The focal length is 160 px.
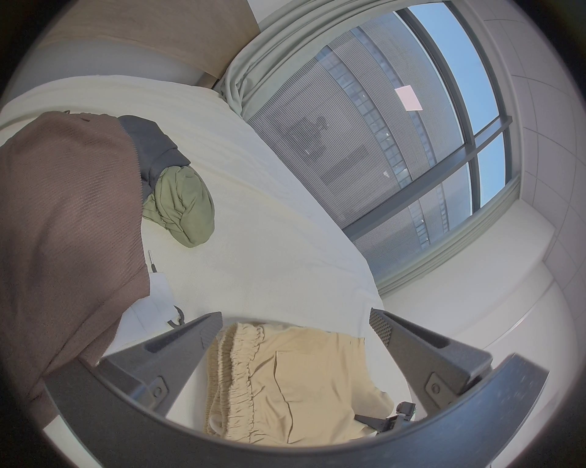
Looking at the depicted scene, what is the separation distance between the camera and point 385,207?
1.305 m

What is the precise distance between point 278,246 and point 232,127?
0.588m

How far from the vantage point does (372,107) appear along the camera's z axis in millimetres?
888

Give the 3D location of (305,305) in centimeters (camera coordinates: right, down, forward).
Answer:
(2.4, 15.9, 33.7)

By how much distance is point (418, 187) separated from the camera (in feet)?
3.774

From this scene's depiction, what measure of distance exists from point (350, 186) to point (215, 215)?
4.065ft

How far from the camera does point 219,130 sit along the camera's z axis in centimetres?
46.6

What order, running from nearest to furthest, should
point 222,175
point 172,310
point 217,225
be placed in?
point 172,310
point 217,225
point 222,175

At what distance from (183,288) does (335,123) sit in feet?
4.175

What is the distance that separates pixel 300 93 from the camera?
2.780 feet

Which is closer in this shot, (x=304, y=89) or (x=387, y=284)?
(x=304, y=89)

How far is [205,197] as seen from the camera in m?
0.226

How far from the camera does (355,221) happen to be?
4.801ft

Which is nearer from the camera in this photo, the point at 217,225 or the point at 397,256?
the point at 217,225

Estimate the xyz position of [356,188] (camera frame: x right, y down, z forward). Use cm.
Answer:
(53.6, -40.3, 128.8)

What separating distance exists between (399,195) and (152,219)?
1.621 metres

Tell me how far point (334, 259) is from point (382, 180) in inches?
39.53

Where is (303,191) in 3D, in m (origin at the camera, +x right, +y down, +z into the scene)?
(0.055, -0.276, 0.968)

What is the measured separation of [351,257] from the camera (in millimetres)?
987

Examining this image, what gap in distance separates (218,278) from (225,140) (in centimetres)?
47.4

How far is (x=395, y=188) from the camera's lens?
49.98 inches

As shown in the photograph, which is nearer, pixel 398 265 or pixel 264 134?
pixel 264 134

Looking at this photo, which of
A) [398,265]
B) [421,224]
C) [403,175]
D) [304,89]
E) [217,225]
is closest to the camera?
[217,225]
